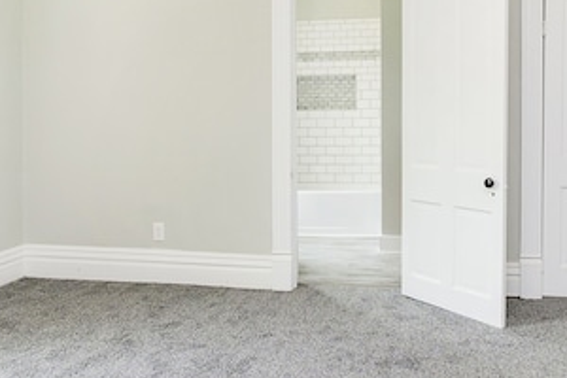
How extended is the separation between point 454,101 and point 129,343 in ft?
7.32

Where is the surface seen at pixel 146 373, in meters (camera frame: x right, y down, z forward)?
(-0.61, 0.81, 2.73)

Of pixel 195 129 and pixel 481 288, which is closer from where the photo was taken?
pixel 481 288

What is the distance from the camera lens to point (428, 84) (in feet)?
11.3

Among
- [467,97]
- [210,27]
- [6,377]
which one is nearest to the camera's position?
[6,377]

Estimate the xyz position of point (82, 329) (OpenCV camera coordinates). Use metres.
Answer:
(-1.09, 0.74, 3.27)

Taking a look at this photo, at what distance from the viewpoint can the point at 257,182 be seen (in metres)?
3.96

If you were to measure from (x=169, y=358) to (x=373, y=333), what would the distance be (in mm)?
1061

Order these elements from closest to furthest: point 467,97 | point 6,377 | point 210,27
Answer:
1. point 6,377
2. point 467,97
3. point 210,27

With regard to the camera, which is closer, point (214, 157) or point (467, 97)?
point (467, 97)

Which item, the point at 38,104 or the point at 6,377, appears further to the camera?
the point at 38,104

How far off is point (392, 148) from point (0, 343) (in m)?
3.20

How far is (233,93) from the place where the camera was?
12.8 feet

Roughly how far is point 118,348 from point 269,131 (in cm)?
164

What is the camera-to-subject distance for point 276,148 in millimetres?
3874

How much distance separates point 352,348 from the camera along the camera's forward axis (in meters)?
2.96

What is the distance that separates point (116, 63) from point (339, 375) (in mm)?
2624

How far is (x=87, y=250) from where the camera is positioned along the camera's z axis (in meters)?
4.23

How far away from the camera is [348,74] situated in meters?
6.73

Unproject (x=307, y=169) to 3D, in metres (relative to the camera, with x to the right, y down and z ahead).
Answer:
(0.29, -0.26, 6.89)

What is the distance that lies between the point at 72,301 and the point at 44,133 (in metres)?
1.26

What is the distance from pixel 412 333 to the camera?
3148mm

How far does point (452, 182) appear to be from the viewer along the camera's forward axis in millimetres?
3380
